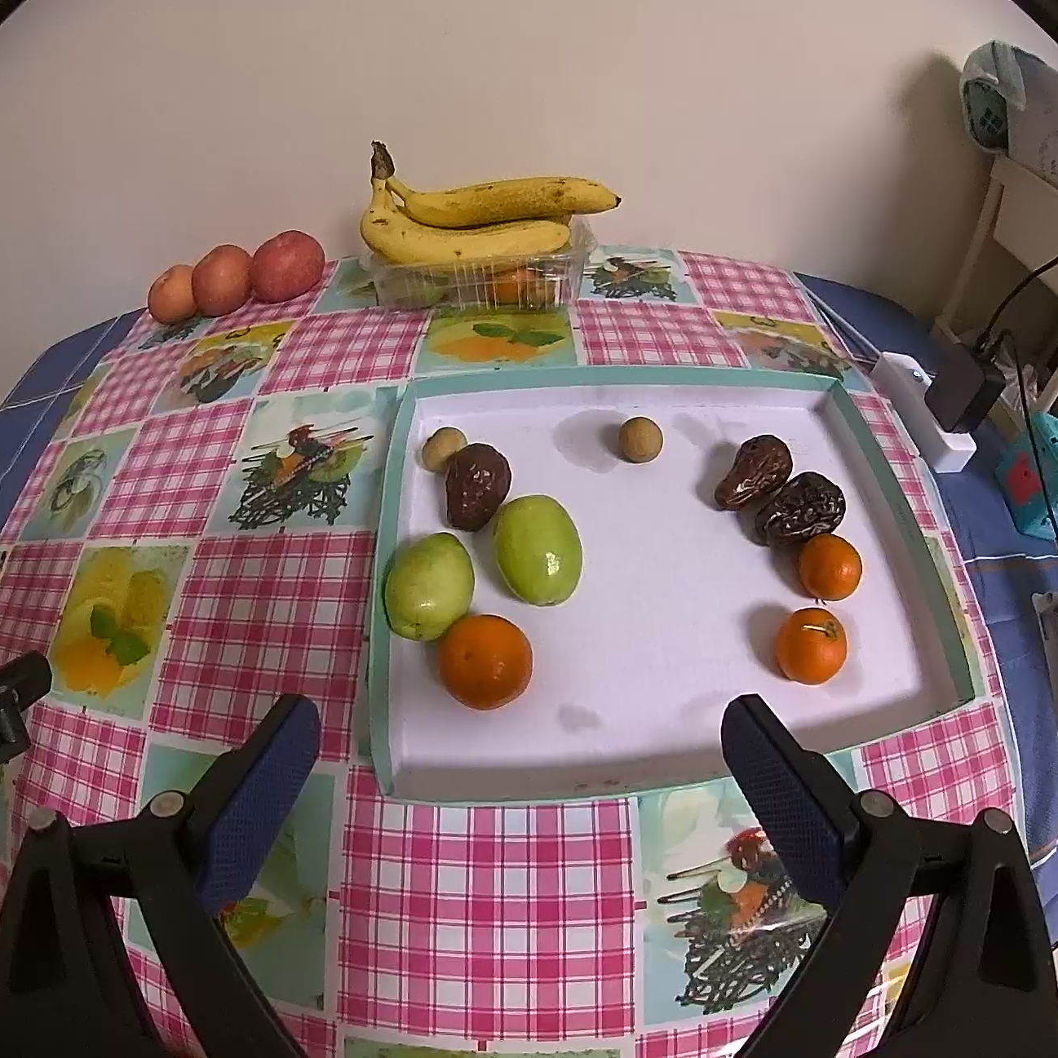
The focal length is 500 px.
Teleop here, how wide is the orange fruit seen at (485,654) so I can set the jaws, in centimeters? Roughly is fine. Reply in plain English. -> To grasp the orange fruit seen at (485,654), the gripper must open about 4 cm.
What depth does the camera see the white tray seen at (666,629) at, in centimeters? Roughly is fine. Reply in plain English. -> The camera is separated from the white tray seen at (666,629) by 23 cm.
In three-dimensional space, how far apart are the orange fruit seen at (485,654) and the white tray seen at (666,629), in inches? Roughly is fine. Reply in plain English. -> The distance from the orange fruit seen at (485,654) to the white tray seen at (666,629) is 4 in.
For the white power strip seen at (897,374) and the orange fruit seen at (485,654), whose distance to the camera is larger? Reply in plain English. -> Of the pair the white power strip seen at (897,374) and the orange fruit seen at (485,654), the one farther out is the white power strip.
